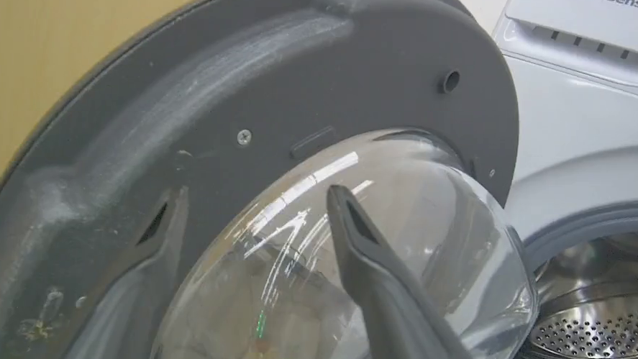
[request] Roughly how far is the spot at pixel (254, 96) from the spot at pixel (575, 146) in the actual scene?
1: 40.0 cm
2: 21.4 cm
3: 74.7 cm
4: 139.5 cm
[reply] 1
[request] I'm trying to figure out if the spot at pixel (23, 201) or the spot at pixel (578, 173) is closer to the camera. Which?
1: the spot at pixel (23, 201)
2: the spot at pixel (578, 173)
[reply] 1
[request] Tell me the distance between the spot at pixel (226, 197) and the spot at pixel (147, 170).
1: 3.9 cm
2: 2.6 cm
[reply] 1
